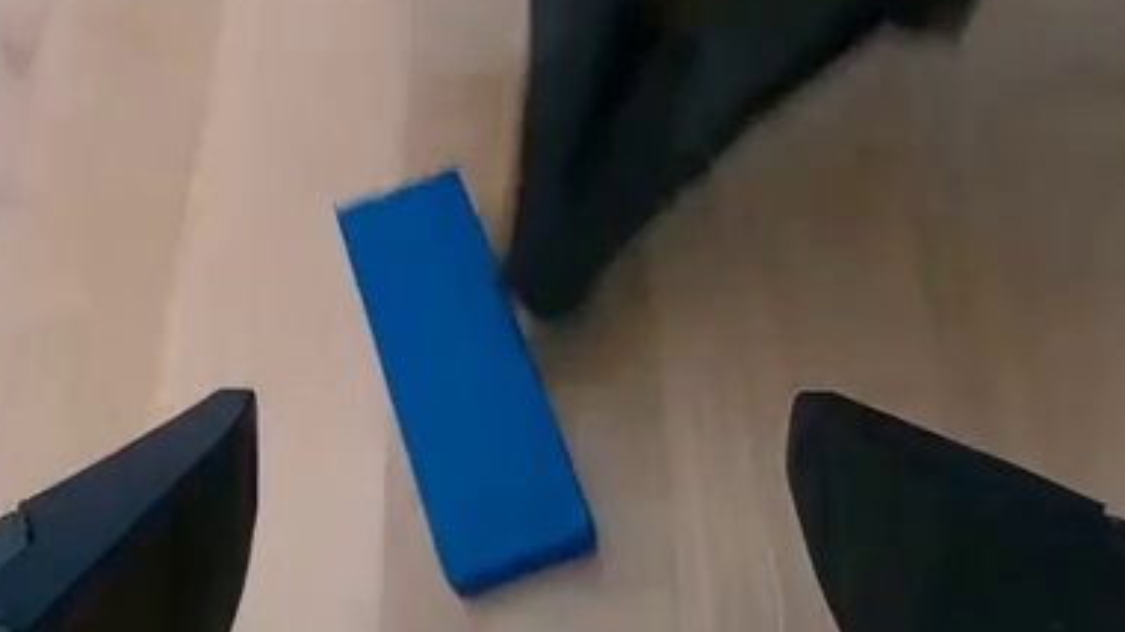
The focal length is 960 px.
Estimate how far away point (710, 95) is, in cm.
12.8
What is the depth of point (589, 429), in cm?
16.3
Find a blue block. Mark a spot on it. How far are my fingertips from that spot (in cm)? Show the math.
Where the fingertips would meet: pixel (527, 451), depth ~ 11.0 cm
Blue block: pixel (506, 509), depth ~ 14.7 cm
Forward = object depth - fingertip depth = 14.7 - 11.0 = 3.7 cm
Right of the fingertips ~ 0.0 cm
Down from the fingertips ~ 1.5 cm
Distance = sqrt(forward**2 + right**2 + down**2) = sqrt(3.7**2 + 0.0**2 + 1.5**2) = 4.0 cm
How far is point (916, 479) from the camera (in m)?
0.082
